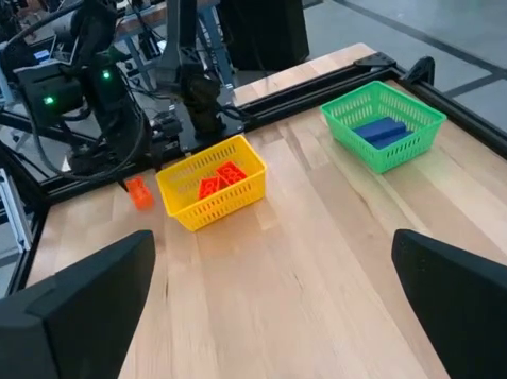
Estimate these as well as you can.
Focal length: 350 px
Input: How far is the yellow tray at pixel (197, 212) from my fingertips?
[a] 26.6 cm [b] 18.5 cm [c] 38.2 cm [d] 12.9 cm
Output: c
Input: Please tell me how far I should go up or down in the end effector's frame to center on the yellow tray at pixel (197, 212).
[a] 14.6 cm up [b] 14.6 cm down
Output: b
